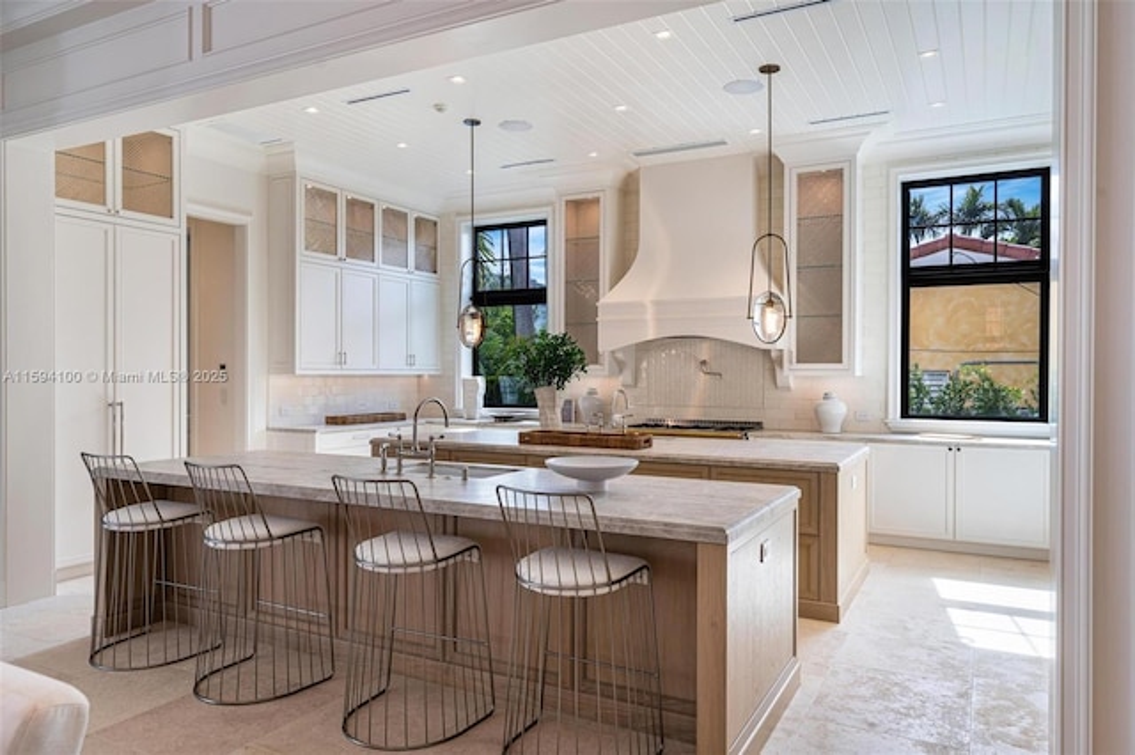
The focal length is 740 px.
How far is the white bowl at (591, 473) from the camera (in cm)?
292.4
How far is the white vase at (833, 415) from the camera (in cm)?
595.3
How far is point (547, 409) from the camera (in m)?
5.336
